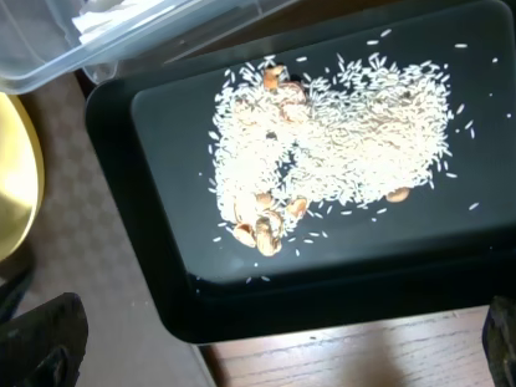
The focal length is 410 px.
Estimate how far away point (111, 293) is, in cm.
32.6
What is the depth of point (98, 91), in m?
0.239
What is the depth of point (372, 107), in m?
0.256
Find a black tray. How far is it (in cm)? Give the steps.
Location: (442, 256)
Edges: (318, 25), (393, 317)
Apparent size = √((393 − 318)² + (317 − 25)²) = 301 px
Physical size ≈ 19.1 cm
Depth = focal length × physical size ÷ apparent size = 410 × 19.1 ÷ 301 = 26.0 cm
